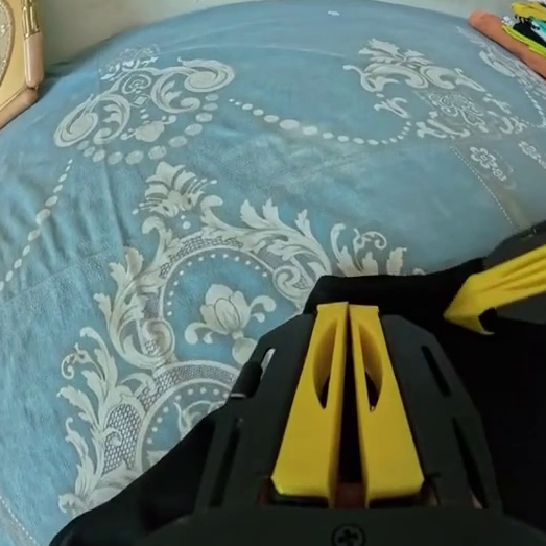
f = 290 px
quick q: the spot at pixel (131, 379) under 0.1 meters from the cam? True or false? false
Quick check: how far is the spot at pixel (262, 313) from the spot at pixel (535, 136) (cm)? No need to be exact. About 60 centimeters apart.
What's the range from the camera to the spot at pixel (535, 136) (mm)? 381 millimeters.
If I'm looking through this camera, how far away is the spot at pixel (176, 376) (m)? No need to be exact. Estimated at 0.23 meters.
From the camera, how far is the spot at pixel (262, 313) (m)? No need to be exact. It's about 0.25 meters away.
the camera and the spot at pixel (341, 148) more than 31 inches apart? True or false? false
